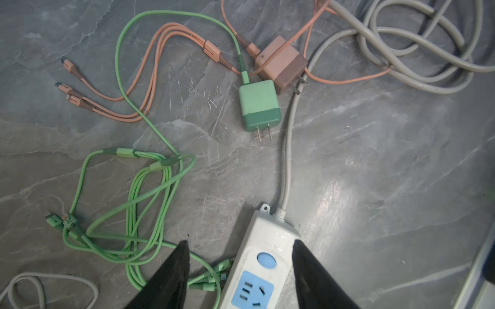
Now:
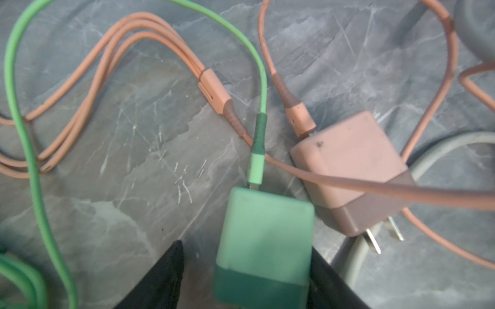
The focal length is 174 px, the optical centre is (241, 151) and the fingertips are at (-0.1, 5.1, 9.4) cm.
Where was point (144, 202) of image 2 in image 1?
[195, 114]
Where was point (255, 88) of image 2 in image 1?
[231, 44]
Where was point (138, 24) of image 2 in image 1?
[168, 29]
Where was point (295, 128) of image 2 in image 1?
[253, 55]
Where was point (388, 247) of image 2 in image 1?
[310, 98]
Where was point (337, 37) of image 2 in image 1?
[265, 4]
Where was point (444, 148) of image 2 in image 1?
[325, 44]
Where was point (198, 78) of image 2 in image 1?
[203, 47]
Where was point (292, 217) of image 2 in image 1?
[265, 86]
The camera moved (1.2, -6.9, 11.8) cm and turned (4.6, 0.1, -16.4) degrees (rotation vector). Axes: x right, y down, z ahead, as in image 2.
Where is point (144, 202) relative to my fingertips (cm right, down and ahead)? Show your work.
Match in image 1: (195, 114)
Lens distortion: small, but non-square pixels can throw off triangulation
Depth ≈ 10.4 cm
Right of the camera = (x - centre x) × depth / focal length = (144 - 241) × 10.4 / 174 = -5.8 cm
Down from the camera = (y - centre y) × depth / focal length = (202 - 151) × 10.4 / 174 = 3.0 cm
From the fingertips = (right, down, depth) - fingertips = (-5.8, 3.0, 10.4) - (-0.1, 5.1, 9.4) = (-5.7, -2.1, 1.0) cm
If I closed now, would that point be between the fingertips? no
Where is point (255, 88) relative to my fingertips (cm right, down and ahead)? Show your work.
Match in image 1: (231, 44)
Lens distortion: small, but non-square pixels can throw off triangulation
Depth ≈ 11.4 cm
Right of the camera ≈ 0.9 cm
Down from the camera ≈ -3.9 cm
From the fingertips = (right, down, depth) - fingertips = (0.9, -3.9, 11.4) - (-0.1, 5.1, 9.4) = (1.0, -9.0, 2.0) cm
If I closed now, would that point be between the fingertips? no
